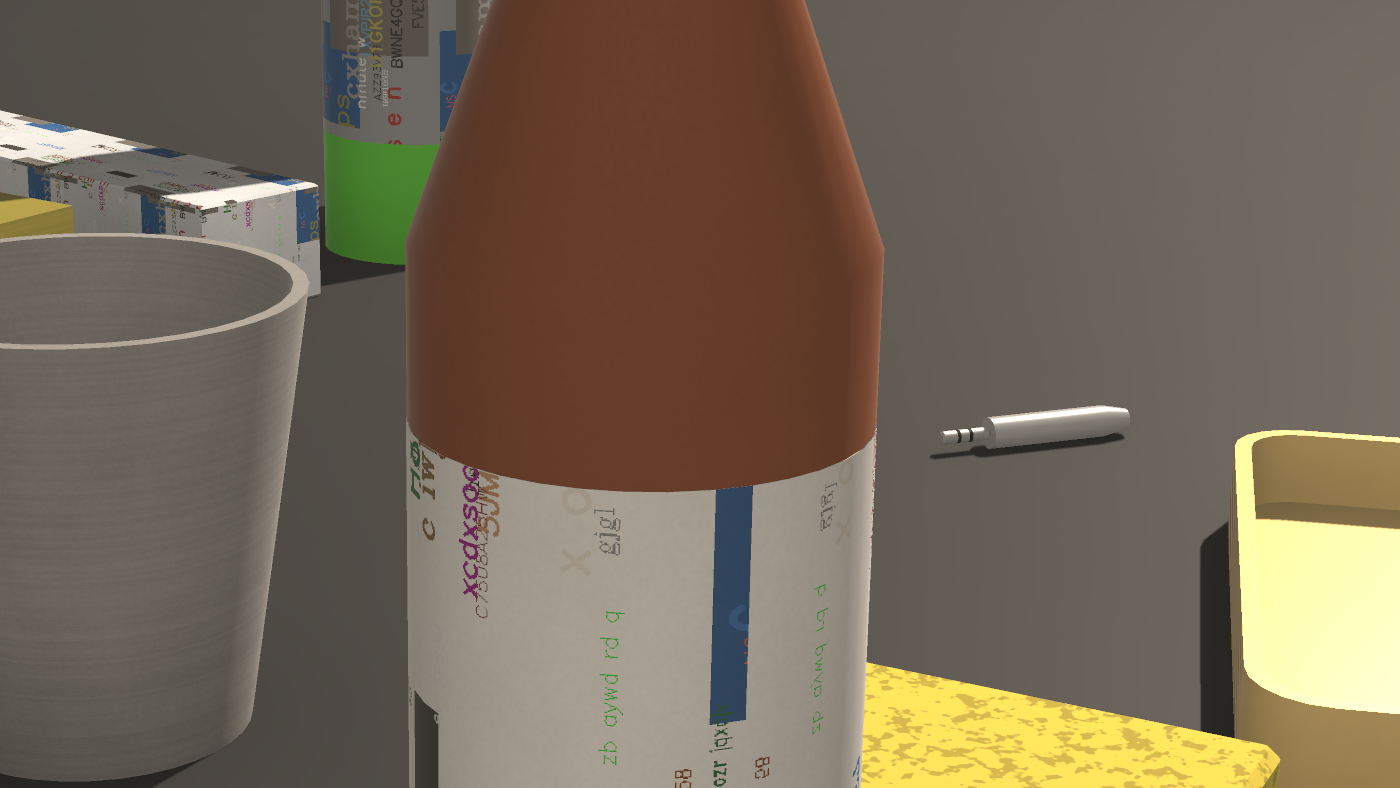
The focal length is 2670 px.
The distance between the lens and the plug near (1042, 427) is 27.7 inches.
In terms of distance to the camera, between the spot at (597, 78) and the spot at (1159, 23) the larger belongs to the spot at (1159, 23).
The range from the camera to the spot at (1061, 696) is 21.6 inches.
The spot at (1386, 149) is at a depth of 43.1 inches.
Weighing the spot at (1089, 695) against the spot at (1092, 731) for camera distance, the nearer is the spot at (1092, 731).
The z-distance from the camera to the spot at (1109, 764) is 17.2 inches.
